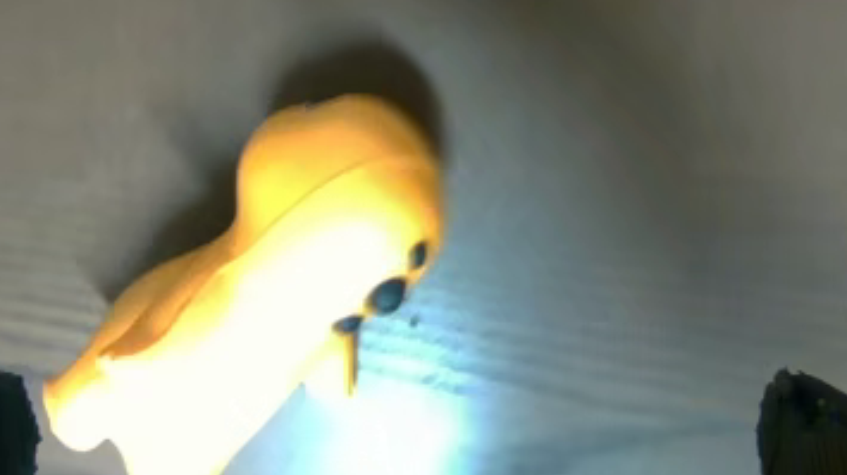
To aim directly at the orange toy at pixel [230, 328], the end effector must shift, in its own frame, down.
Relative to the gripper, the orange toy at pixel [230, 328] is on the left.
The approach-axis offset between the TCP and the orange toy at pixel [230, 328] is 99 millimeters.
